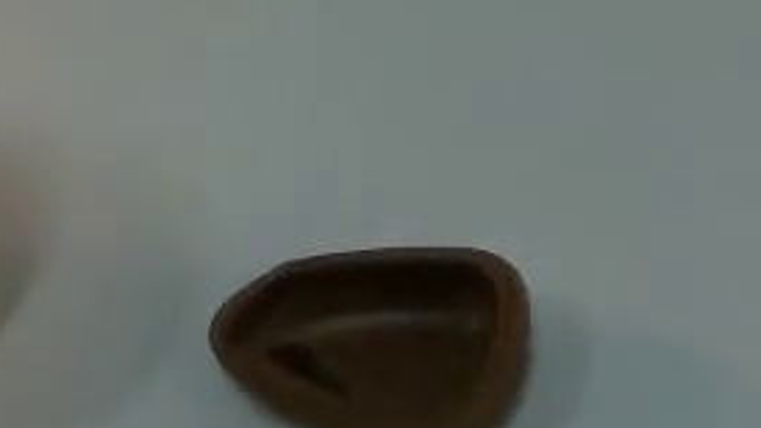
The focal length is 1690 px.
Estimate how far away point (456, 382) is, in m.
0.484
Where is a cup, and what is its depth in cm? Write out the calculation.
Location: (376, 354)
Edges: (218, 362), (529, 362)
Apparent size = 529 − 218 = 311 px
True size ≈ 9.1 cm
Distance from the camera = focal length × true size ÷ apparent size = 1690 × 9.1 ÷ 311 = 49.5 cm
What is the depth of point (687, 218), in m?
0.535
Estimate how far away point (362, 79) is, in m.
0.593
